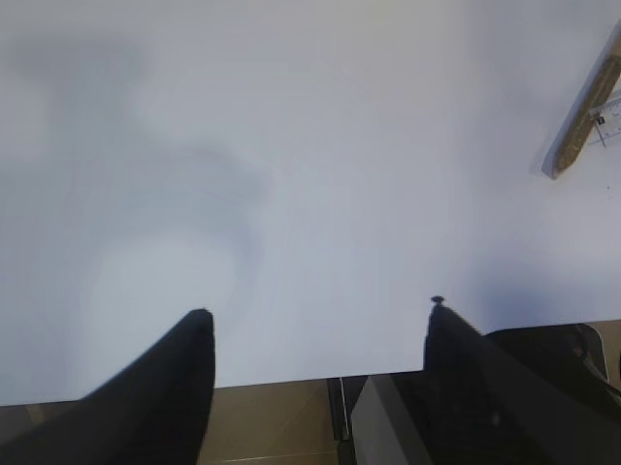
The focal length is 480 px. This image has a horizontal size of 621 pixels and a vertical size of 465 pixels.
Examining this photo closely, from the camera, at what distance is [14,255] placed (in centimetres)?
35.7

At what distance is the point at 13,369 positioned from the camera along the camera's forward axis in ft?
1.167

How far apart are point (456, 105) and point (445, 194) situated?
67 millimetres

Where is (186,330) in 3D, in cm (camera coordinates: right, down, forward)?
(-2.7, 2.5, 10.4)

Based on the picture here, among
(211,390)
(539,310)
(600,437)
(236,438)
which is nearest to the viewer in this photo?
(600,437)

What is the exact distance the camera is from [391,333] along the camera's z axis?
353 millimetres

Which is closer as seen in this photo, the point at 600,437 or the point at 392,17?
the point at 600,437

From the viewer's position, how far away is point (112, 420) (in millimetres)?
72

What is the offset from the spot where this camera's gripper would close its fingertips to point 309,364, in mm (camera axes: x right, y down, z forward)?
(-3, 78, 233)

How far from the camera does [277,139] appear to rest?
35.7cm

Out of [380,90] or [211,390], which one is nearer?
[211,390]

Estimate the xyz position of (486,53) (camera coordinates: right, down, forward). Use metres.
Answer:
(0.131, -0.121, 0.358)

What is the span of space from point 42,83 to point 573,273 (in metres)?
0.418

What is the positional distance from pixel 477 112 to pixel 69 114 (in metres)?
0.304

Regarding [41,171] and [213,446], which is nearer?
[41,171]

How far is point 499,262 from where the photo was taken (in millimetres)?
354

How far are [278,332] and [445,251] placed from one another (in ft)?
0.451

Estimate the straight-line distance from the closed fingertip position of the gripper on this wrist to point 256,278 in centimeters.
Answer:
23.8

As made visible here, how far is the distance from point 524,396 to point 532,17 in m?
0.356

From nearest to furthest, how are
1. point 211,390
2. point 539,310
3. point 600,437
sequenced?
point 600,437 → point 211,390 → point 539,310

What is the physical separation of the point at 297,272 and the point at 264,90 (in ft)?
0.455

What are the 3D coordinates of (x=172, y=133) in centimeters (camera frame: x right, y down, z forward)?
(-10.3, -6.3, 35.7)

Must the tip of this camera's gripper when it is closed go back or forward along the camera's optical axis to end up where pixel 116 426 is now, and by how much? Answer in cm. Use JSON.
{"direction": "back", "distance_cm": 5.0}

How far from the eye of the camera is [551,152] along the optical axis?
1.167 feet

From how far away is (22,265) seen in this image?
1.170 ft

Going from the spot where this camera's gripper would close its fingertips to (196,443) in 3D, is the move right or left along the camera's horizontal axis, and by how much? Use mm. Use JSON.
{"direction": "left", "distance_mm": 27}

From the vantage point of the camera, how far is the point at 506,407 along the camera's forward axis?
76 mm
